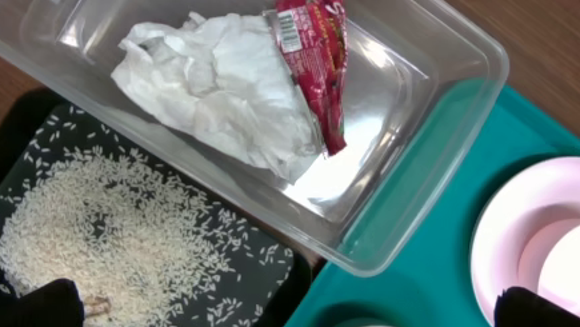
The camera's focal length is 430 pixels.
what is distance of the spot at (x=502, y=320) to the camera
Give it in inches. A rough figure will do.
4 inches
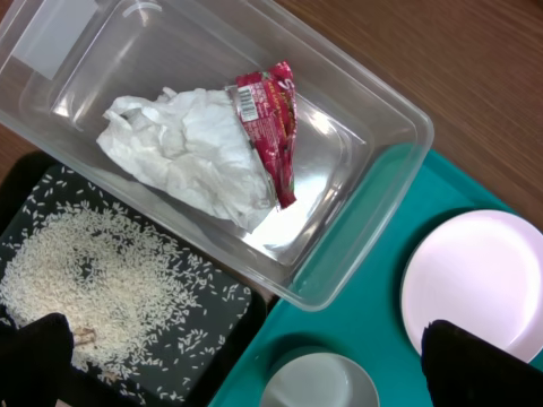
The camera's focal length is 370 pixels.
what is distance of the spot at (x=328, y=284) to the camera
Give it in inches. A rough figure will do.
12 inches
